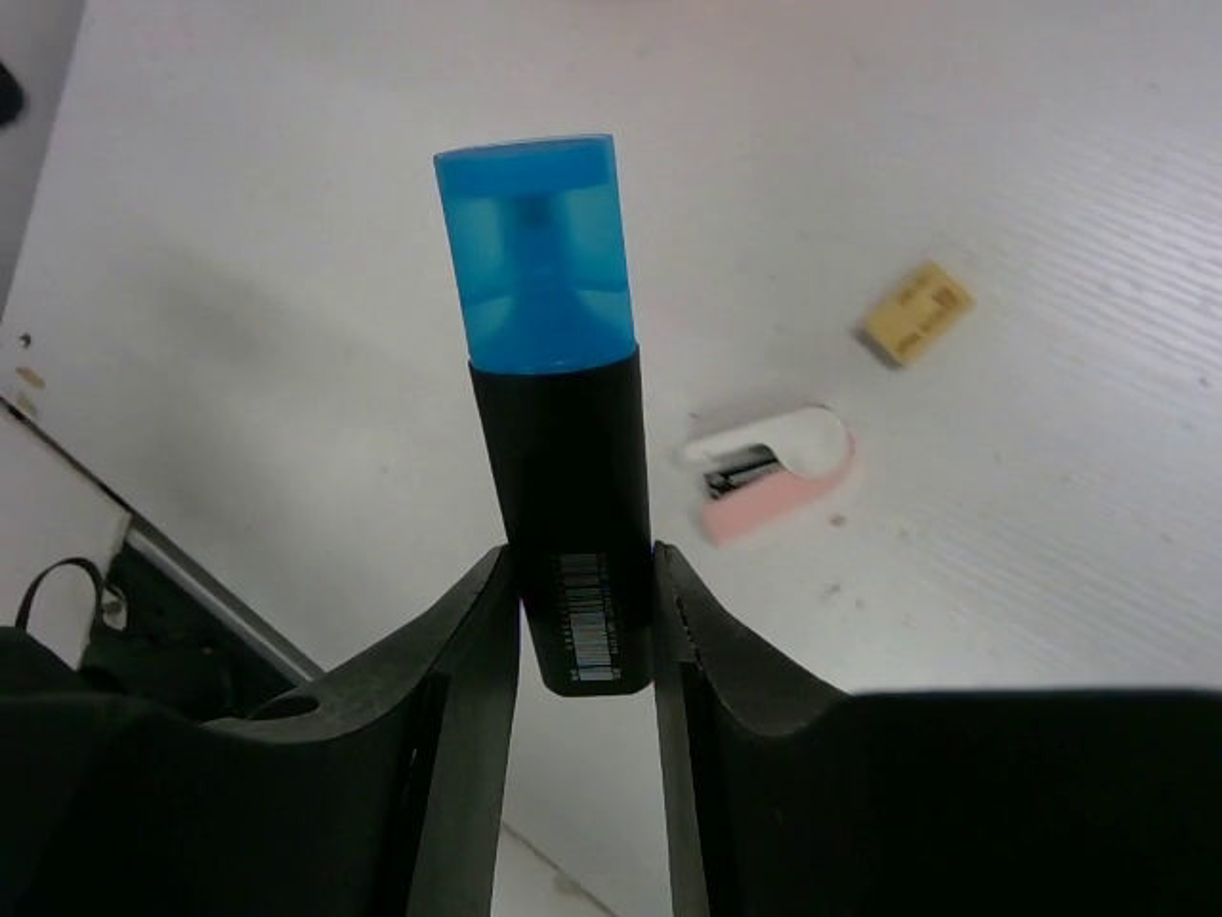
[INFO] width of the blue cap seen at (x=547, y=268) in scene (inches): 1
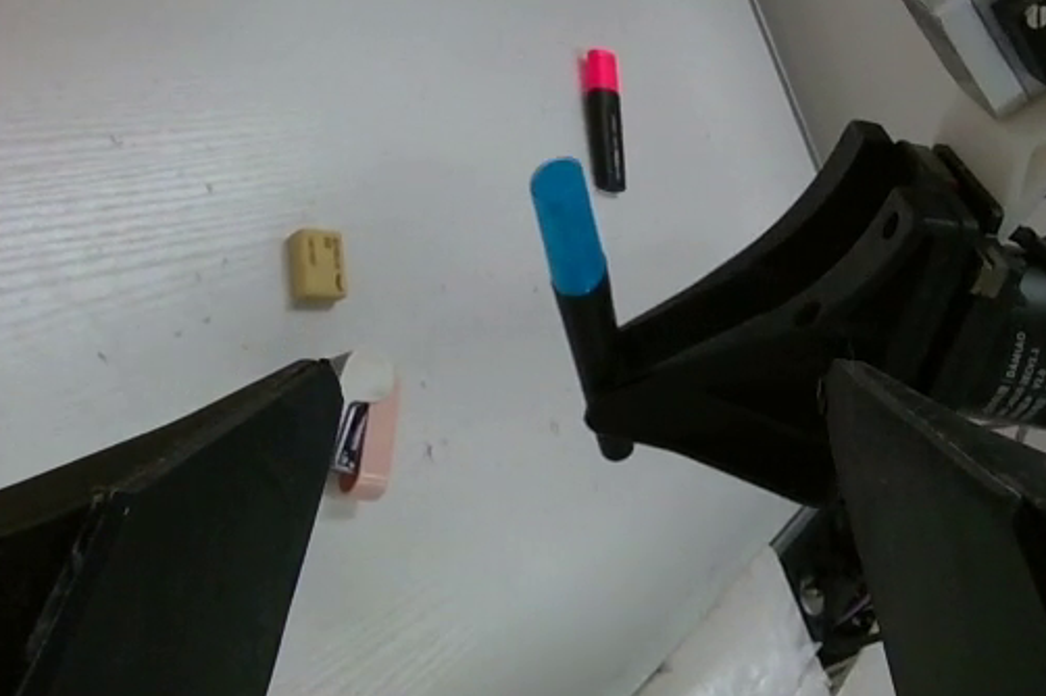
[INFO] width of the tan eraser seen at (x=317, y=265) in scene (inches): 1
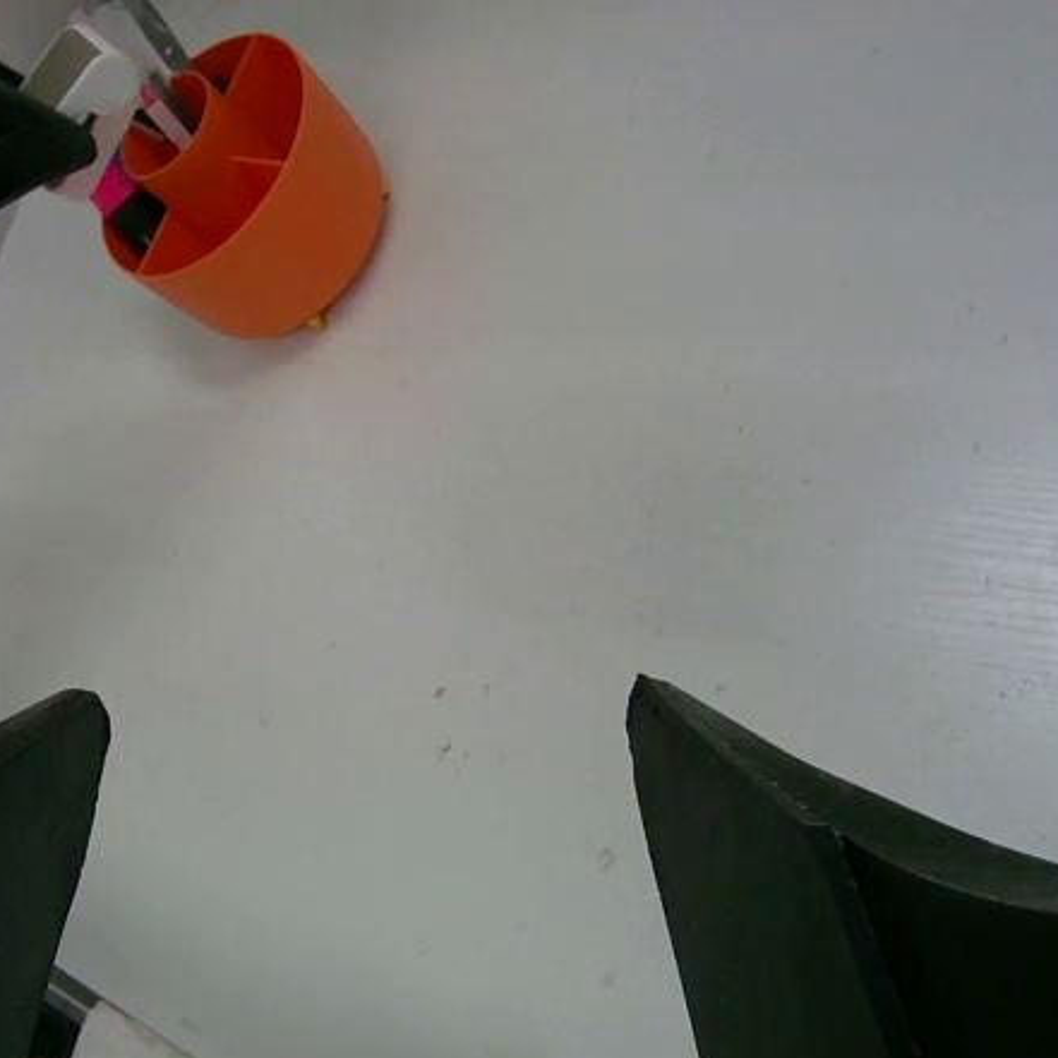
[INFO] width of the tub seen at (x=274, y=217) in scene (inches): 4
